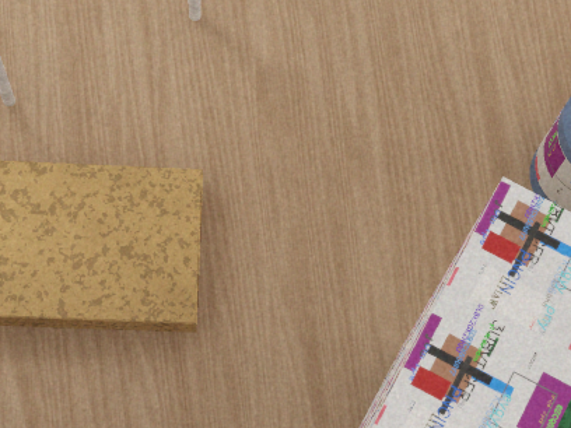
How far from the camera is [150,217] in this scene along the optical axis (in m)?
0.761

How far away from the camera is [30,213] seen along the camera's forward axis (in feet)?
2.488

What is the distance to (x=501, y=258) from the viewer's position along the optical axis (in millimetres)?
496

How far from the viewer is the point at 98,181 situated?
2.512 ft

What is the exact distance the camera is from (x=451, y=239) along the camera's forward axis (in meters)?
0.788

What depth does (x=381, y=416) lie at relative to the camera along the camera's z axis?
47.7 centimetres

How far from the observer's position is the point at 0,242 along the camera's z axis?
753 mm

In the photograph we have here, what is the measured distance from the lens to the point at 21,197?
0.761 meters
